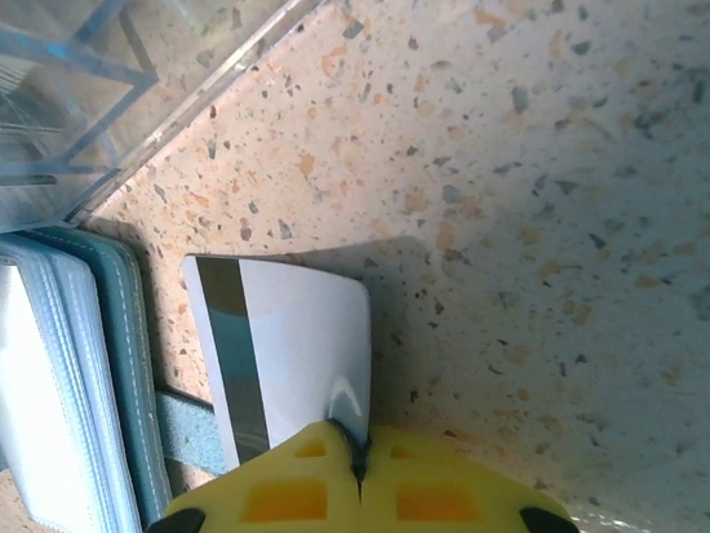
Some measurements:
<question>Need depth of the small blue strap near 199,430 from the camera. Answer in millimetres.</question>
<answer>127 millimeters.</answer>
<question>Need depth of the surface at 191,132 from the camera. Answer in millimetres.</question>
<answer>96 millimeters.</answer>
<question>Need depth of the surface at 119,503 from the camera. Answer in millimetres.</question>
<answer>139 millimeters.</answer>
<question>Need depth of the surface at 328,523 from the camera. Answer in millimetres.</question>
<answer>61 millimeters.</answer>
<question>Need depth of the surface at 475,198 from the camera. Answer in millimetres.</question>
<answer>72 millimeters.</answer>
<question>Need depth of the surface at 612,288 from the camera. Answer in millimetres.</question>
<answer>67 millimeters.</answer>
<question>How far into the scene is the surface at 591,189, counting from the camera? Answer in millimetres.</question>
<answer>64 millimeters.</answer>
